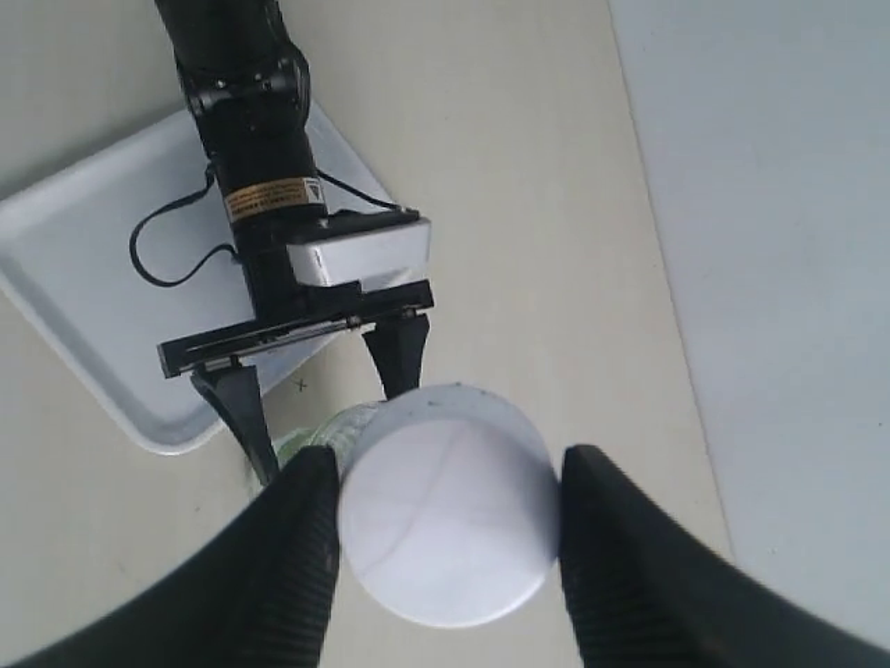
What width must the gripper clear to close on the white bottle cap? Roughly is fine. Tell me briefly. -> Probably around 0.03 metres.
Of the white bottle cap and the tray, which one is farther from the camera? Tell me briefly. -> The tray is deeper.
how far between the white bottle cap at pixel (449, 503) and the tray at pixel (85, 279)
Roughly is fine. Tell me briefly. -> 0.42 metres
